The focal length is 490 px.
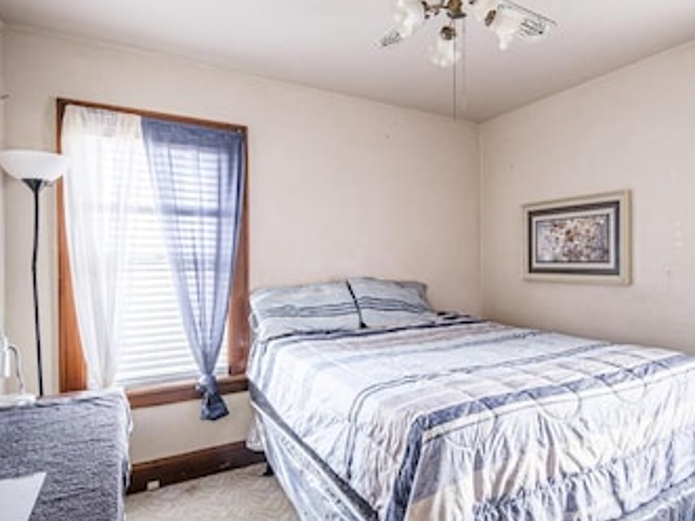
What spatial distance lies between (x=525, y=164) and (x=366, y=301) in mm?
1703

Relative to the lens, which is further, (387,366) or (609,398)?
(387,366)

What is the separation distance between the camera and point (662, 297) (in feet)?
8.69

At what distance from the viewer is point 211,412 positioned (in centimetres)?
319

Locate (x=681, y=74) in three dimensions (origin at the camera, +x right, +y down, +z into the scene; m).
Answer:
(1.97, -1.09, 2.54)

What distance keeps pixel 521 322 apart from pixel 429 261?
0.92 m

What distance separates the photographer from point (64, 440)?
1739 millimetres

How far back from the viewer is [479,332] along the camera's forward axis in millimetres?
3032

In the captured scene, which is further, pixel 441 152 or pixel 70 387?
pixel 441 152

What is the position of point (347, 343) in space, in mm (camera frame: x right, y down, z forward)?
(43, 486, 2859)

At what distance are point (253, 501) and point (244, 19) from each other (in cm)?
262

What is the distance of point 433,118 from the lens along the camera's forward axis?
408 centimetres

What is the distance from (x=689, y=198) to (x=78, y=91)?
3538 millimetres

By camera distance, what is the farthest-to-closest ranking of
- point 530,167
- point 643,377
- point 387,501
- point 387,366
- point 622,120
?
1. point 530,167
2. point 622,120
3. point 387,366
4. point 643,377
5. point 387,501

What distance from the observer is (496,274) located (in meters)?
4.08

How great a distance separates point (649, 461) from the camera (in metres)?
1.74

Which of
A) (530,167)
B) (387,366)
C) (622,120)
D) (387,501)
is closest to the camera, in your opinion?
(387,501)

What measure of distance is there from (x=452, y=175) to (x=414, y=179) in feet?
1.32

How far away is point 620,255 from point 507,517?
2.10 m

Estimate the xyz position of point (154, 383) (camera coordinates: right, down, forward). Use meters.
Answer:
(-1.11, 0.76, 3.23)

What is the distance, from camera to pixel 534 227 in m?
3.64

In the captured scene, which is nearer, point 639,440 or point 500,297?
point 639,440

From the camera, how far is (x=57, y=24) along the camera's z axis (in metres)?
2.94
